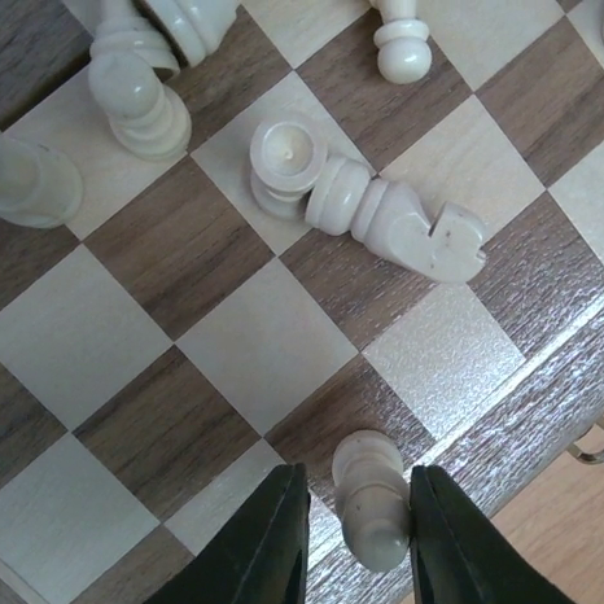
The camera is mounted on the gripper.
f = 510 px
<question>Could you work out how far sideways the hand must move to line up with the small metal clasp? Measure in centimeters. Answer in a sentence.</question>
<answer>The horizontal offset in the image from the tool tip to the small metal clasp is 6.5 centimetres to the right.</answer>
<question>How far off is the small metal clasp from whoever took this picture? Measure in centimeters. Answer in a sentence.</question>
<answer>The image puts the small metal clasp at a depth of 13.6 centimetres.</answer>
